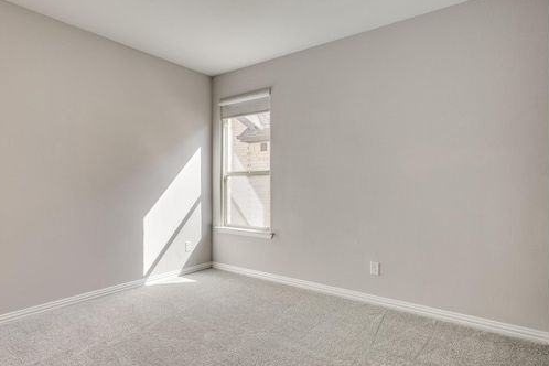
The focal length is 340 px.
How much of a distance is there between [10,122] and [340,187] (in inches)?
117

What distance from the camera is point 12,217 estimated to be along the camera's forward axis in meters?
2.66

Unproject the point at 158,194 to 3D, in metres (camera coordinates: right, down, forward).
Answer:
(-1.34, 0.13, 3.83)

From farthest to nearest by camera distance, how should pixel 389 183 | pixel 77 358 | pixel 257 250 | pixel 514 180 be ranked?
pixel 257 250
pixel 389 183
pixel 514 180
pixel 77 358

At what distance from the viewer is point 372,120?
3252mm

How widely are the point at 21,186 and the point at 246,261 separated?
2.47m

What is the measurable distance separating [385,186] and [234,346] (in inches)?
73.9

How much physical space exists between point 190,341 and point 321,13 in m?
2.81

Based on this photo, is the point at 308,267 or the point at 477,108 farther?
the point at 308,267

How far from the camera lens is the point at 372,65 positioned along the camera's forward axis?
3.24 meters

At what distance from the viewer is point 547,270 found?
248 centimetres

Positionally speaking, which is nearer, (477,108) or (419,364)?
(419,364)

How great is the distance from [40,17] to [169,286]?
9.34 feet

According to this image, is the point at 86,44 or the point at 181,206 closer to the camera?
the point at 86,44

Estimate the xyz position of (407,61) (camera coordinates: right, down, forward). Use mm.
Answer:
(1161, -1075, 3051)

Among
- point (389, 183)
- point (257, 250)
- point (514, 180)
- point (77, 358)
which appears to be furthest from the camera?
point (257, 250)

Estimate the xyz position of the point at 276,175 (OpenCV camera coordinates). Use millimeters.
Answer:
(10, -85, 3916)

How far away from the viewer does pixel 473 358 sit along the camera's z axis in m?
2.25

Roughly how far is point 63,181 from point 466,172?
11.3 feet

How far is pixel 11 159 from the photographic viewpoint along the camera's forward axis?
2.65m

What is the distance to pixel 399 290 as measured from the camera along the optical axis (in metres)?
3.09

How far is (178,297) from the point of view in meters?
3.32

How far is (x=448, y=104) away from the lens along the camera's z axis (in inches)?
112
